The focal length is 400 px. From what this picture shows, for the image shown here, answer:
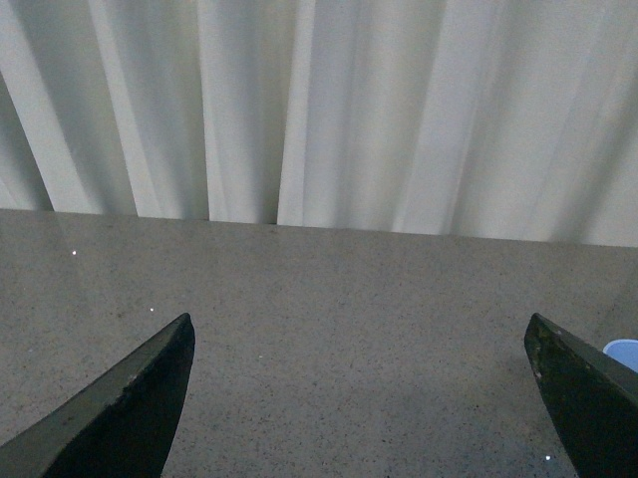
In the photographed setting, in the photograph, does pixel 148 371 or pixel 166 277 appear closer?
pixel 148 371

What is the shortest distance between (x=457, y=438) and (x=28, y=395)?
419 mm

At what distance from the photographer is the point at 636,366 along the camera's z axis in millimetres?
354

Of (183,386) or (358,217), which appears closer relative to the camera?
(183,386)

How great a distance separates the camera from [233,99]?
57.8 centimetres

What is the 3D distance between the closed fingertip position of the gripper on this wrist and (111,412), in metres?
0.057

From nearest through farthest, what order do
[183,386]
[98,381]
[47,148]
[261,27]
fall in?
[98,381] → [183,386] → [261,27] → [47,148]

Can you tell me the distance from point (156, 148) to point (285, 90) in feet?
0.748

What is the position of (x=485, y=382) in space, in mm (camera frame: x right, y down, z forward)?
(177, 146, 419)

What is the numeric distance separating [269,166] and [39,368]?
0.423 meters

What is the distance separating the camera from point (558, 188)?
2.048ft

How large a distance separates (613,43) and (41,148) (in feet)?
2.803

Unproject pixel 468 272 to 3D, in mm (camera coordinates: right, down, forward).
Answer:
(224, 41, 595)

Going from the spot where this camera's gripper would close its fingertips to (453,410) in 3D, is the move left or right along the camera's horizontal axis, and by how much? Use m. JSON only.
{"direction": "right", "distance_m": 0.123}

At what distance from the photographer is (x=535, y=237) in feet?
2.236

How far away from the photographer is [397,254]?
2.080ft

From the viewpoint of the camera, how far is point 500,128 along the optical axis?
58.3 cm

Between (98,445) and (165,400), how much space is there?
2.1 centimetres

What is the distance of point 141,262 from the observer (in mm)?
599

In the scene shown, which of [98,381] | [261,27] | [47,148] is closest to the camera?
[98,381]

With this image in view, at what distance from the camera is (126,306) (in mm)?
513

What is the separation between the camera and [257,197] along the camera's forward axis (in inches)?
27.00

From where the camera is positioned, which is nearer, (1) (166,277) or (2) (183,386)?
(2) (183,386)

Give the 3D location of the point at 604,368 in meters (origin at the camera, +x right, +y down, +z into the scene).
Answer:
(0.056, 0.024, 0.077)

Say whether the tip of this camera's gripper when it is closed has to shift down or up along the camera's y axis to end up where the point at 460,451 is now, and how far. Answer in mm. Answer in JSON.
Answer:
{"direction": "down", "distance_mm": 164}

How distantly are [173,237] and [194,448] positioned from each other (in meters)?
0.393

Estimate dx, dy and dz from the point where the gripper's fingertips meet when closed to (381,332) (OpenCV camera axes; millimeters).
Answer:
(67, 85, 381)
